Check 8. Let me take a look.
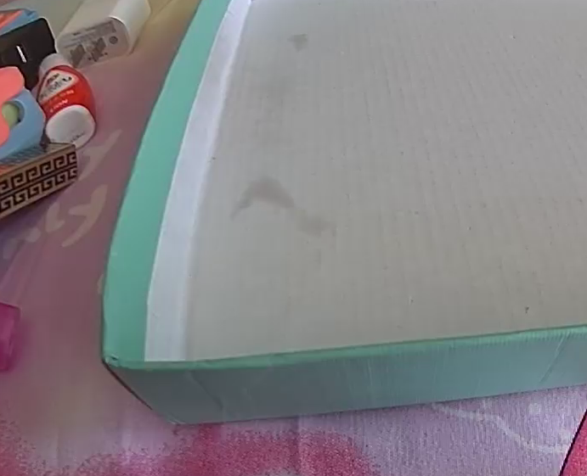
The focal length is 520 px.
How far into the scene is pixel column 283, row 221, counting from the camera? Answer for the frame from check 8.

Around 5.9 in.

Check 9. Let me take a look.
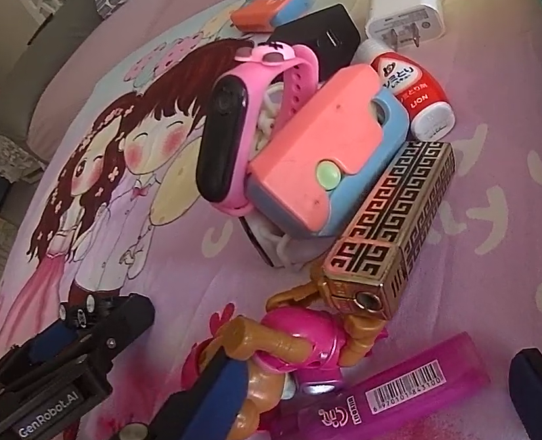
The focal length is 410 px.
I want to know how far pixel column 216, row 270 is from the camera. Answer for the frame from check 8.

5.7 in from the camera.

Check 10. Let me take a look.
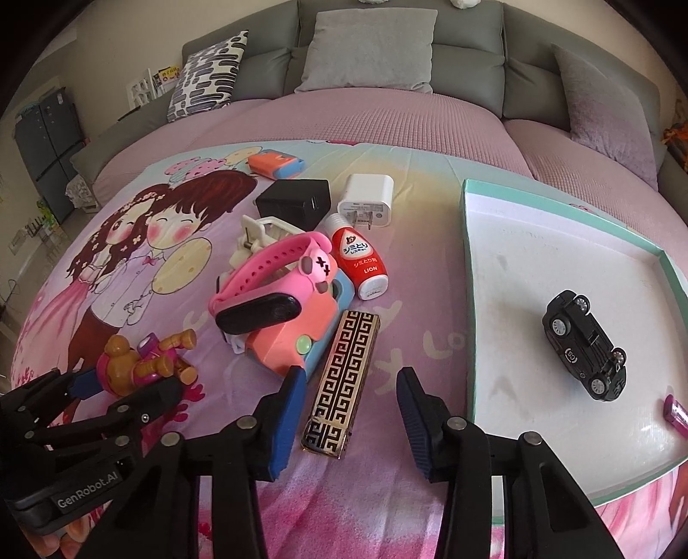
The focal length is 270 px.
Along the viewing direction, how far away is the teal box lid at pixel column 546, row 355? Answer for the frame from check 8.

About 3.6 in from the camera.

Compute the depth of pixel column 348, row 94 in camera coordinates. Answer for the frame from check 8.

It's about 7.3 in away.

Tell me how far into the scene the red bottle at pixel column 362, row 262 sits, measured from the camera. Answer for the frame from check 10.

It's about 6.4 in away.

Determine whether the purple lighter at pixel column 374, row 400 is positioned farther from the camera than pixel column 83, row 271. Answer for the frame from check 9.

no

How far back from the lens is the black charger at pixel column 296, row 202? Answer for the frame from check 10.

Around 7.4 in.

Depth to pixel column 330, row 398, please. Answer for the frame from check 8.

Close to 4.1 in.

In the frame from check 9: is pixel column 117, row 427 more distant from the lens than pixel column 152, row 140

no

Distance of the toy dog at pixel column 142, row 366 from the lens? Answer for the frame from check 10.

Close to 4.5 in.

